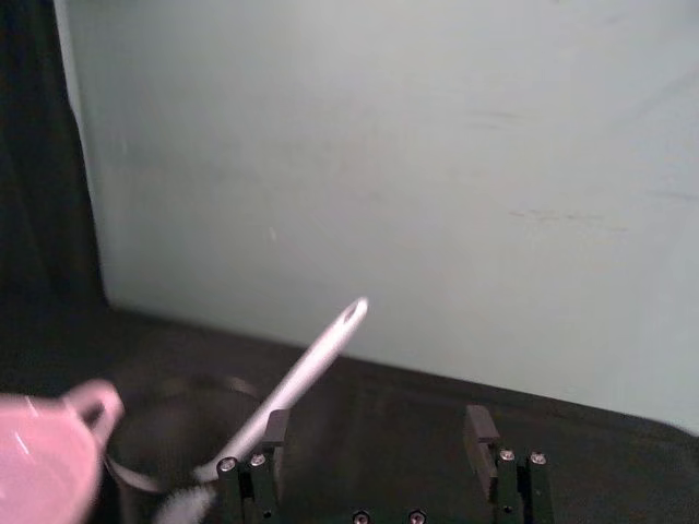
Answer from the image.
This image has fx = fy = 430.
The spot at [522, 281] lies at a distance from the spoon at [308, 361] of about 23 in.
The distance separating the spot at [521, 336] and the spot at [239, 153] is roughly 24 in.
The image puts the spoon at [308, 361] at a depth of 9 in.
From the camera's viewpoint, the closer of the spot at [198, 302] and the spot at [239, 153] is the spot at [239, 153].
